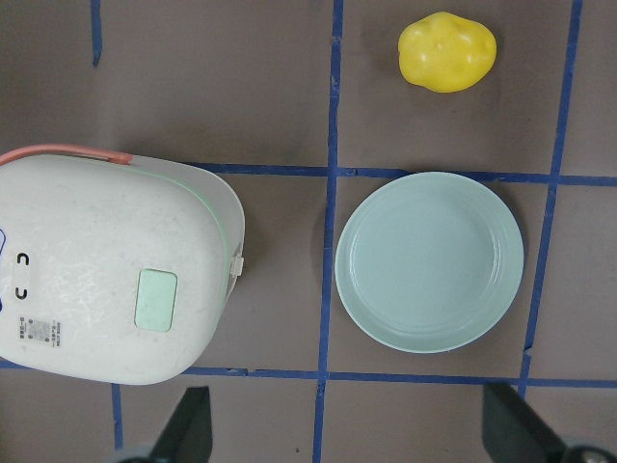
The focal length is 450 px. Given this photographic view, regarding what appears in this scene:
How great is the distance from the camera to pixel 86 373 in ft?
1.10

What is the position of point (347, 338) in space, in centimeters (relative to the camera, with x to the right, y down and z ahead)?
(3.9, 12.9, 52.3)

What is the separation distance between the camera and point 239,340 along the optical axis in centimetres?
52.4

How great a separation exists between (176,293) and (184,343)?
40 millimetres

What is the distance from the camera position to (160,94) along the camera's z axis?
467 millimetres

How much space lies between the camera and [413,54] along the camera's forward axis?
419mm

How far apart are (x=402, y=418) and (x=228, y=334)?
0.24m

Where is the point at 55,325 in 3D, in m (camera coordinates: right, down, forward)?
(-0.187, 0.070, 0.321)

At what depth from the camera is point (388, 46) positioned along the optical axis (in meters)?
0.46

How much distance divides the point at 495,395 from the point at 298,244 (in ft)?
1.22

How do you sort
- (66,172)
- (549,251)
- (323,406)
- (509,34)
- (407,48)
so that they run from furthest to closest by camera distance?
1. (323,406)
2. (549,251)
3. (509,34)
4. (407,48)
5. (66,172)

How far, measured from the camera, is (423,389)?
1.758 feet

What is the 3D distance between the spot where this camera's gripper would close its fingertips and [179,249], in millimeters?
191

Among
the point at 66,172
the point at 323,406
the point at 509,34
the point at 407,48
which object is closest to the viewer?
the point at 66,172

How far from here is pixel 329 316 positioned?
20.38 inches

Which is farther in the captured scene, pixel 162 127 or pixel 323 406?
pixel 323 406

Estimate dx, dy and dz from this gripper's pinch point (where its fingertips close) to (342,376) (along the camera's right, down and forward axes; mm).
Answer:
(23, 117, 373)

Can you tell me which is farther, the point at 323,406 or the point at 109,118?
the point at 323,406

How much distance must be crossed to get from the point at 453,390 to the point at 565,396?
13.7 centimetres

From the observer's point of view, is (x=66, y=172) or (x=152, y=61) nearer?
(x=66, y=172)

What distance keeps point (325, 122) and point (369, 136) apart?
0.05 m

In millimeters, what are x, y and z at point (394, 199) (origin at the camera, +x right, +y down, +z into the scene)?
(85, -31, 473)

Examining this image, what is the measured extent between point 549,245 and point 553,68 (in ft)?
0.62

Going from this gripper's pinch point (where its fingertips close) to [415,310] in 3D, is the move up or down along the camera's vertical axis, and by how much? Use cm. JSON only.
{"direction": "down", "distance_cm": 3.2}

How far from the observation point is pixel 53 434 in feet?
1.81

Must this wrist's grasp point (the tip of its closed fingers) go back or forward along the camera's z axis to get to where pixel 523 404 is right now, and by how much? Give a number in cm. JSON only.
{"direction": "back", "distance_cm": 3.0}

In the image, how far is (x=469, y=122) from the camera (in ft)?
1.55
